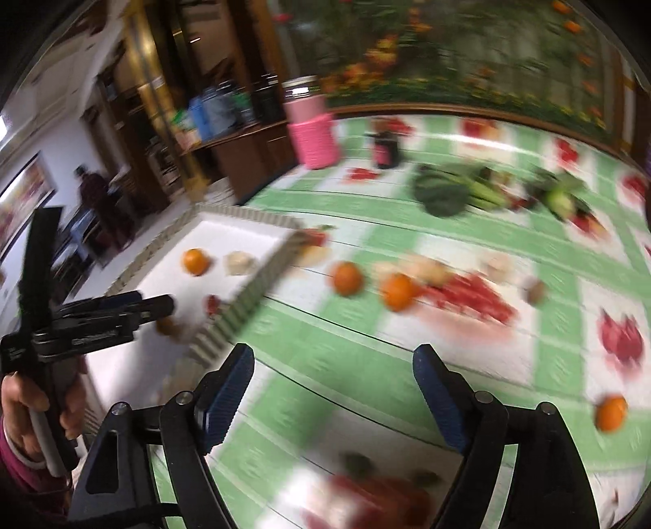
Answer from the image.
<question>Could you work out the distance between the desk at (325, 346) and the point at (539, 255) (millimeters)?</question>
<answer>About 245 mm.</answer>
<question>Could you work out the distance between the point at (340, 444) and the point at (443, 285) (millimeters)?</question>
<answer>About 151 mm.</answer>
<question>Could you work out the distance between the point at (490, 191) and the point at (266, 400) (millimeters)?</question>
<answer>About 334 mm.</answer>
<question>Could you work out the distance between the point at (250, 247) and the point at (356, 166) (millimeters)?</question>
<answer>About 259 mm.</answer>
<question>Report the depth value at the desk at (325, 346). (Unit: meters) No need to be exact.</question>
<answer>Approximately 0.20 m.</answer>
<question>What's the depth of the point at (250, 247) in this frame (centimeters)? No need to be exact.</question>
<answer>Depth: 30 cm.</answer>
